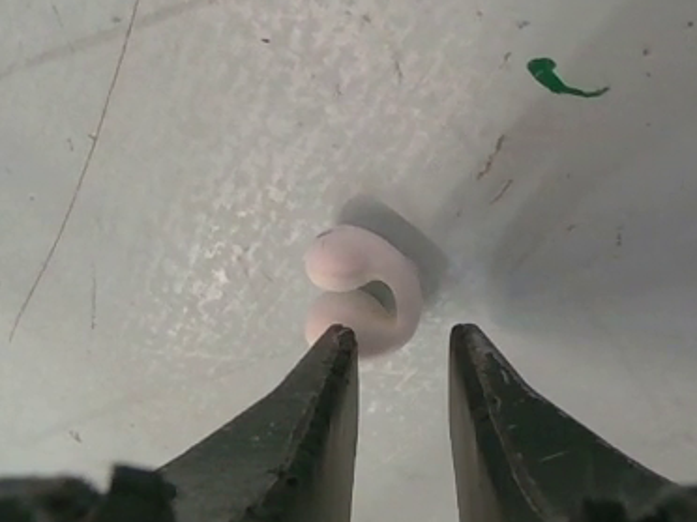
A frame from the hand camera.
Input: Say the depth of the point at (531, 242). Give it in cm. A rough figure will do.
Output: Roughly 14cm.
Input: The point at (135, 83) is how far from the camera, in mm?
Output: Estimated at 156mm.
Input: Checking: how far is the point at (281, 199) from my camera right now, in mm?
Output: About 159mm from the camera.
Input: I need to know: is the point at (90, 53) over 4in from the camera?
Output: yep
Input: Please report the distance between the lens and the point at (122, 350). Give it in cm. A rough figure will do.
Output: 21cm, roughly.
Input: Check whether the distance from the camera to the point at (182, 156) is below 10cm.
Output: nope
